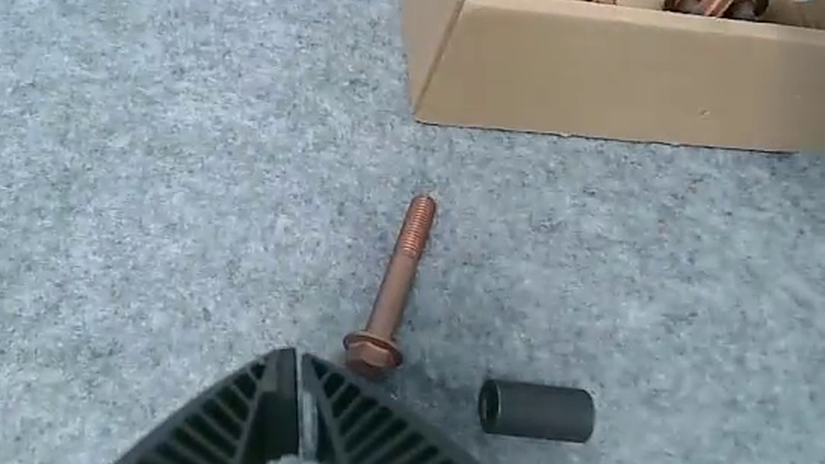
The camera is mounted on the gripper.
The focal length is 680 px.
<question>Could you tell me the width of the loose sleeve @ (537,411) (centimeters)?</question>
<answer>1.8 centimeters</answer>
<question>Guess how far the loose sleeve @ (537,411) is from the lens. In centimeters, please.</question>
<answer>22.2 centimeters</answer>
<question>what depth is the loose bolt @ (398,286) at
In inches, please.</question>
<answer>9.4 inches</answer>
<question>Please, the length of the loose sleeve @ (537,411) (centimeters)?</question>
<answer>3.7 centimeters</answer>
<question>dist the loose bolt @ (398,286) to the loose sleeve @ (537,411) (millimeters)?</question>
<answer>62 millimeters</answer>
